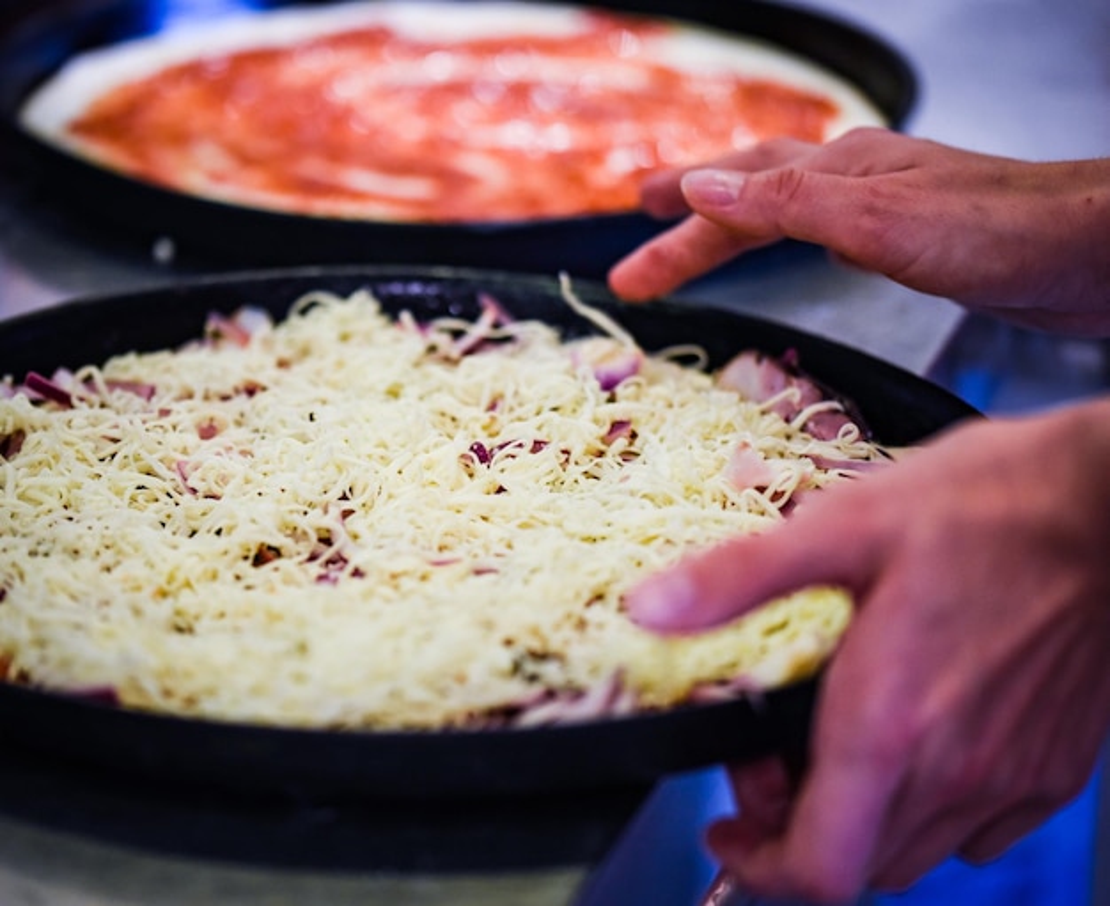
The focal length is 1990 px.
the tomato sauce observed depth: 703 millimetres
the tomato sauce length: 270 millimetres
